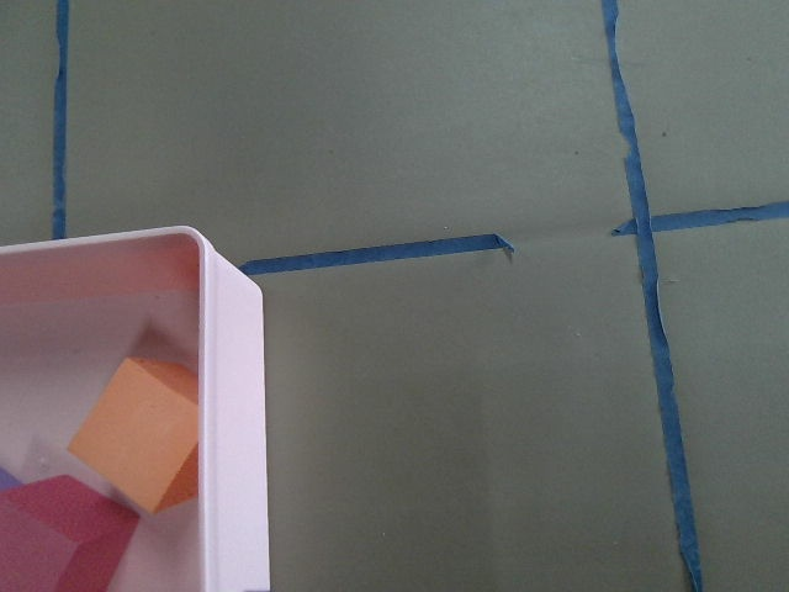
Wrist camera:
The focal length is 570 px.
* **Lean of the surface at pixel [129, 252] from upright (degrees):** 3
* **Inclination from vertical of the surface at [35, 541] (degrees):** 88
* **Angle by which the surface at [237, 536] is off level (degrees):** 85
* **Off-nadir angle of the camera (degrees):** 11
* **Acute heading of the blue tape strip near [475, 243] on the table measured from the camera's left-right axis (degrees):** 4
